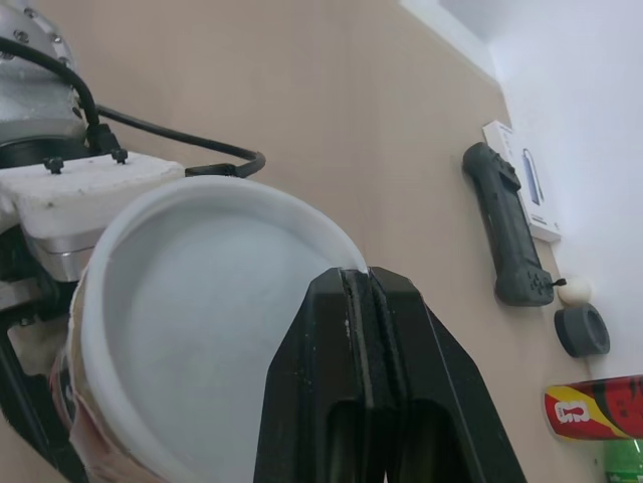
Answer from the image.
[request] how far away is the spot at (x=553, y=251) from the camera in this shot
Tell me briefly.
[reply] I'd estimate 59.3 centimetres.
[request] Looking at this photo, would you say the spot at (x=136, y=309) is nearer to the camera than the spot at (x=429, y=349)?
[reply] No
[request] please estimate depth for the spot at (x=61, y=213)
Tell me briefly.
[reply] About 11.1 centimetres from the camera.
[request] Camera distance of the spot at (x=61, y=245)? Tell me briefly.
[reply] I'd estimate 11.3 centimetres.
